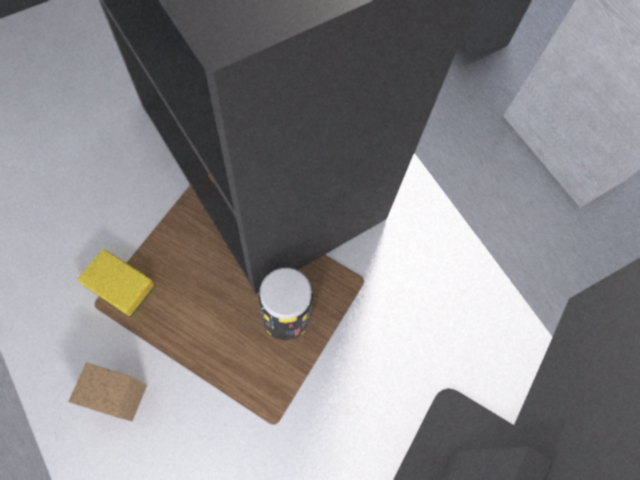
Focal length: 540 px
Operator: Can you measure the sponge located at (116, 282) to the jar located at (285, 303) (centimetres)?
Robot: 28.8
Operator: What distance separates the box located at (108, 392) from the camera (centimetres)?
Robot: 71.6
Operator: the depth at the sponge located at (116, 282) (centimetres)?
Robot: 82.6
